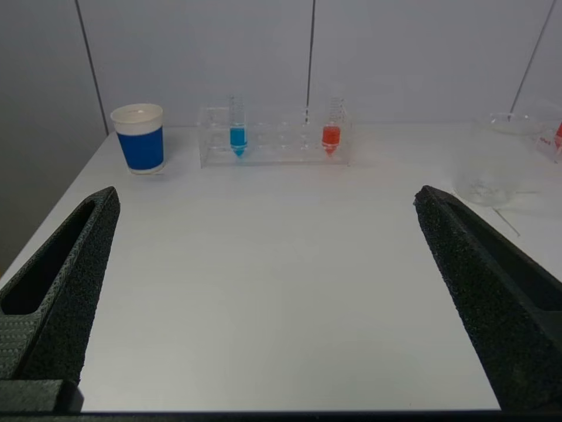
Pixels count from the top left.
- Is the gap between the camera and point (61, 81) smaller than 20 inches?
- no
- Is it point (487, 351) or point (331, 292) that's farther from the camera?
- point (331, 292)
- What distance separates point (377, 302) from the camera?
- 15.3 inches
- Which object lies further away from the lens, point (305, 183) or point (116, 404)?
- point (305, 183)
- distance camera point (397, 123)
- 30.4 inches
